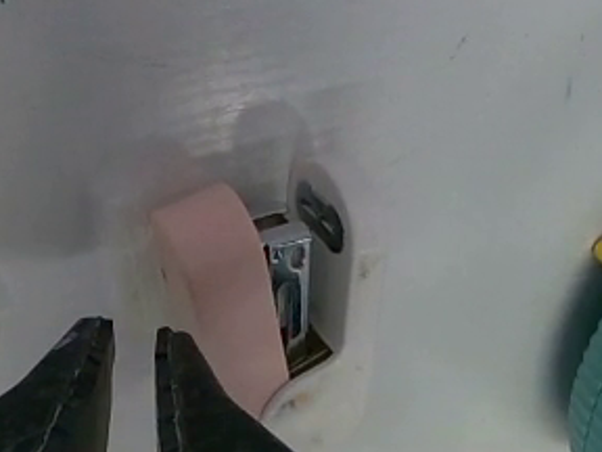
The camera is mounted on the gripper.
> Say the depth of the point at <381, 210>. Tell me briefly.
About 19.4 cm from the camera.
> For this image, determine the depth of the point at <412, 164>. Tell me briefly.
That's 19.2 cm.
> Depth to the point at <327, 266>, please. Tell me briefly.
It's about 16.4 cm away.
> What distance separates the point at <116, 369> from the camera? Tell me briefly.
That's 17.7 cm.
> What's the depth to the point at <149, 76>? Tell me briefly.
The camera is 14.7 cm from the point at <149, 76>.
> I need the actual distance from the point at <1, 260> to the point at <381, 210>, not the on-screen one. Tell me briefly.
approx 8.8 cm
